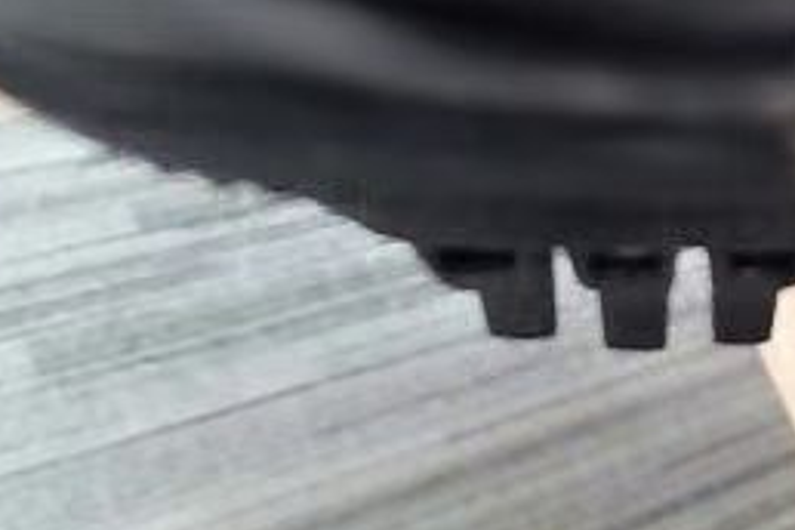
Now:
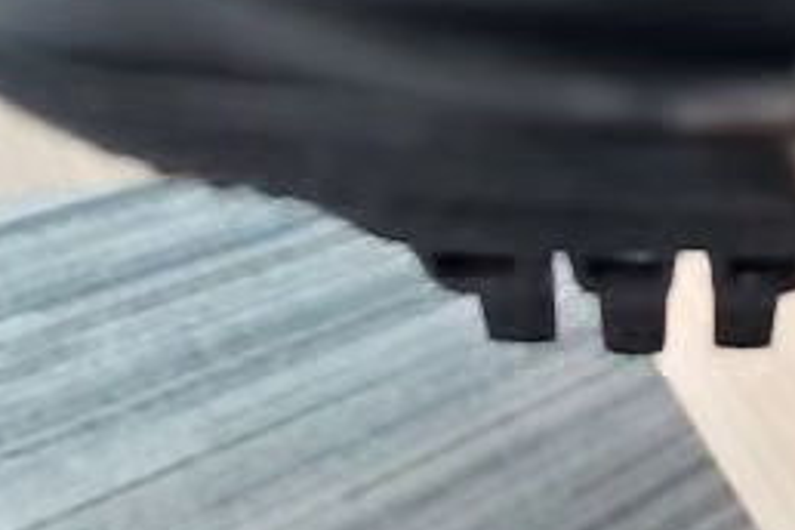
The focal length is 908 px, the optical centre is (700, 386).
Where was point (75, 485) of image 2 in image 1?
[201, 396]
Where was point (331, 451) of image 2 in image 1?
[437, 394]
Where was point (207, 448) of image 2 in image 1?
[324, 377]
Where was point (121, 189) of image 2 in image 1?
hidden
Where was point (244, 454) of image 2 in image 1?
[357, 387]
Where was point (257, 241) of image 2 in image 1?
hidden
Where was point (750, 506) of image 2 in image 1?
out of view
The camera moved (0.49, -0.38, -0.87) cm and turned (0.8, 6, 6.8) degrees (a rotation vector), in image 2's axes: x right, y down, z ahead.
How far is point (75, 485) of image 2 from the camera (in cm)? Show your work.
Match in image 1: (201, 396)
Lens distortion: small
Without the rotation = (201, 396) rotated by (-0.8, -6, -6.8) degrees = (75, 479)
Disparity in y = 479 - 485 = -6 px, too small to triangulate
Depth by eye ~ 51.3 cm
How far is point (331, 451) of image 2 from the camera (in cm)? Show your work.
Match in image 1: (437, 394)
Lens distortion: small
Without the rotation = (437, 394) rotated by (-0.8, -6, -6.8) degrees = (334, 445)
Disparity in y = 445 - 451 = -6 px, too small to triangulate
Depth by eye ~ 56.1 cm
